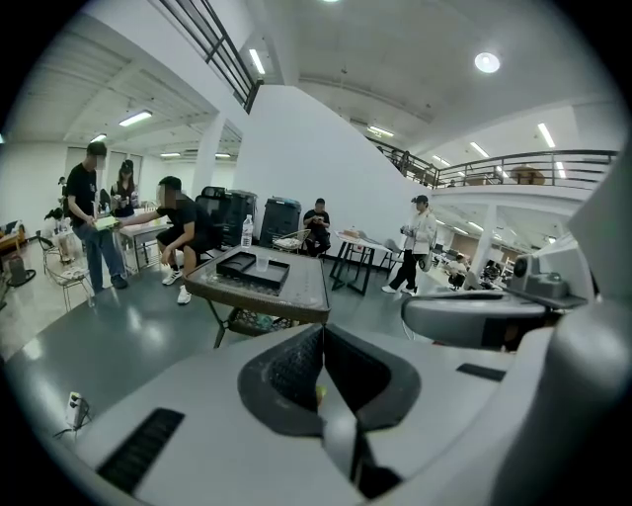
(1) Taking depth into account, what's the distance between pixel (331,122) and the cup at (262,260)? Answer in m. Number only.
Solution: 3.36
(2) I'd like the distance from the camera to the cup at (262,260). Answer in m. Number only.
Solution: 0.68
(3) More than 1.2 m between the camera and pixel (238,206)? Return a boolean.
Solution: true
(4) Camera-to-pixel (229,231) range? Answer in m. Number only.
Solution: 2.33
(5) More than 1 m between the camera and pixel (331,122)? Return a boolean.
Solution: true
